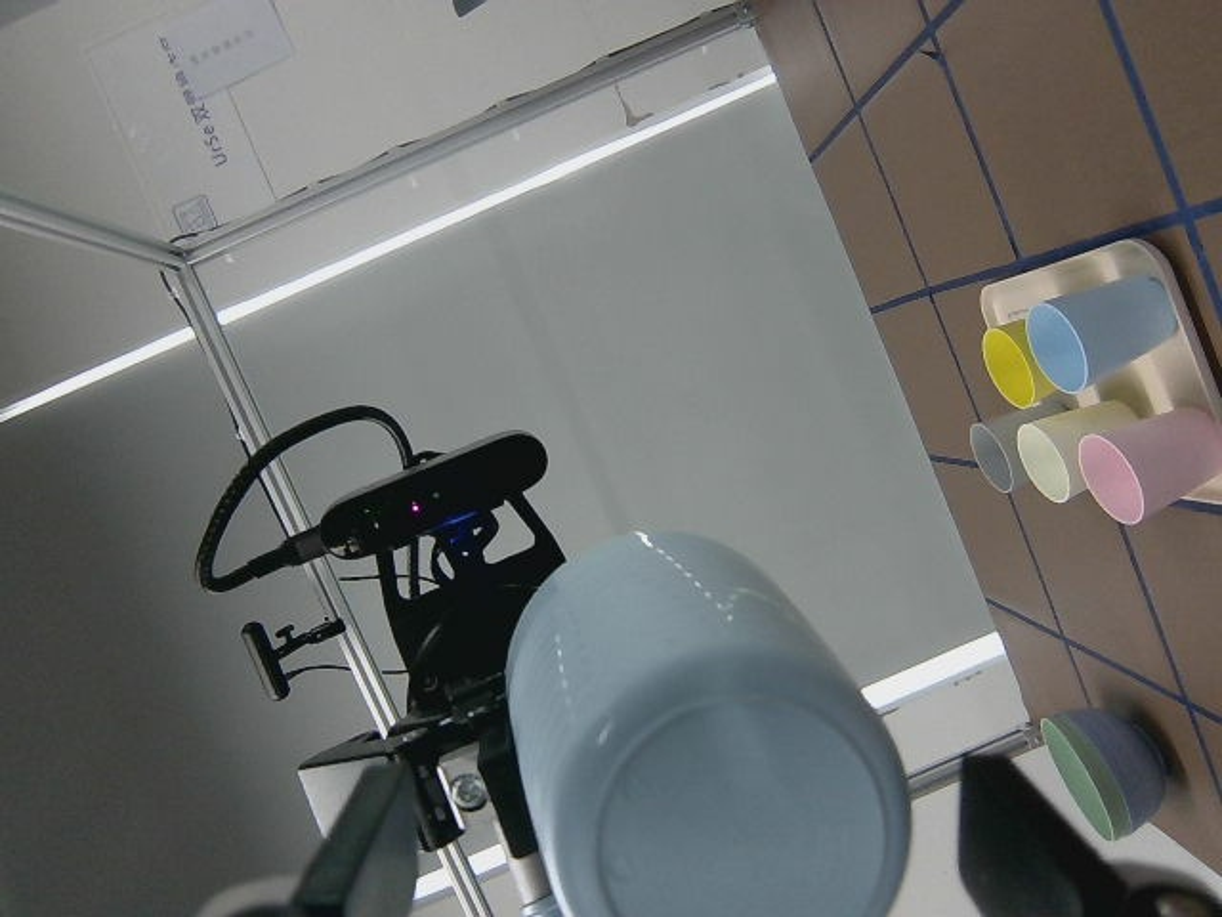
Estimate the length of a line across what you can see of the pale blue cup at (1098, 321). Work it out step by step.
True size ≈ 6.3 cm
Edges: (1084, 292), (1121, 367)
Size in the image = sqrt((1121 - 1084)^2 + (367 - 292)^2) = 84 px
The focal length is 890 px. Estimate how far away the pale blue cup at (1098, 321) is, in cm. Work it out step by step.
Depth = focal length * true size / size in the image = 890 * 6.3 / 84 = 66.8 cm
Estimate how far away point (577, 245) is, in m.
2.343
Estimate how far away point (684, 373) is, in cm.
237.8
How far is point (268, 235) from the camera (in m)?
1.342
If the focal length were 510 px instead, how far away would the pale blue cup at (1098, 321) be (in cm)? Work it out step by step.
Depth = focal length * true size / size in the image = 510 * 6.3 / 84 = 38.2 cm
